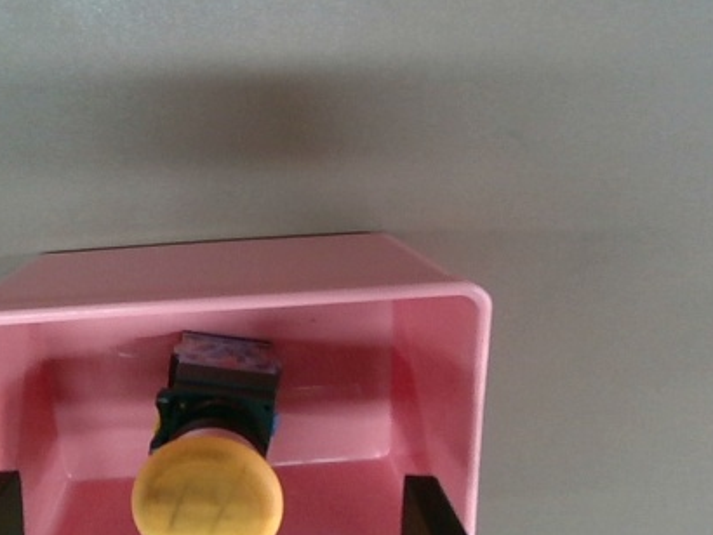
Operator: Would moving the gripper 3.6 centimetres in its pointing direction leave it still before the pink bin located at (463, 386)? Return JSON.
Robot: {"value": false}
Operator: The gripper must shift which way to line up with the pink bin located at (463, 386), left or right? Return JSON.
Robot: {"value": "right"}
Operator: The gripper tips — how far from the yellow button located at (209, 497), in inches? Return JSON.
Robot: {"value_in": 0.2}
